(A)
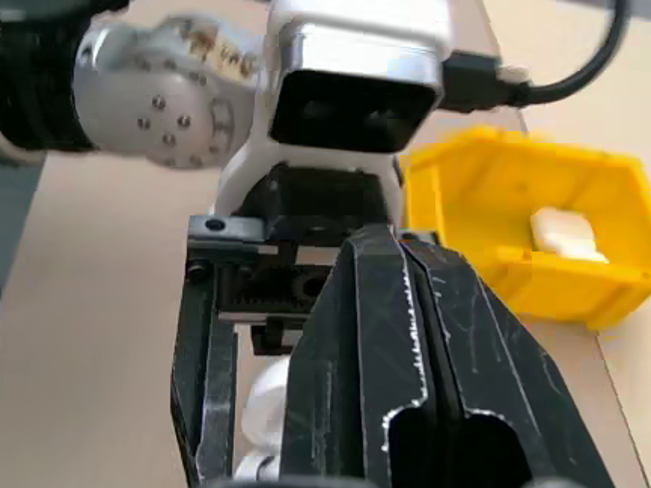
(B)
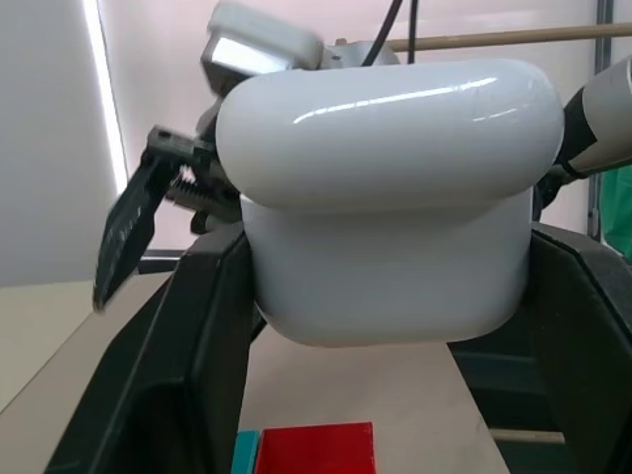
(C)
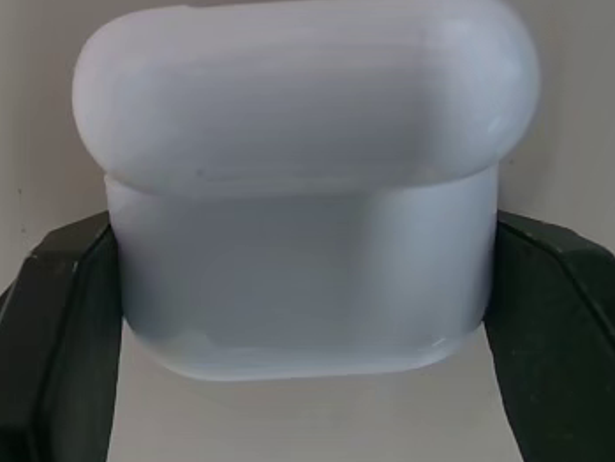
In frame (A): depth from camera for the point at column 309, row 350 68 mm.
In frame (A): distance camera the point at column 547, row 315 400 mm.
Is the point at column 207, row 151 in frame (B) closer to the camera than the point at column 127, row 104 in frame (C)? Nope.
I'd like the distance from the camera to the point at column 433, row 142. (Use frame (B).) 72 mm.
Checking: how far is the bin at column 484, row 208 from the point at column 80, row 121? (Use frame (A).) 298 mm.
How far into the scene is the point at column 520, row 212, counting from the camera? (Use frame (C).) 98 mm.
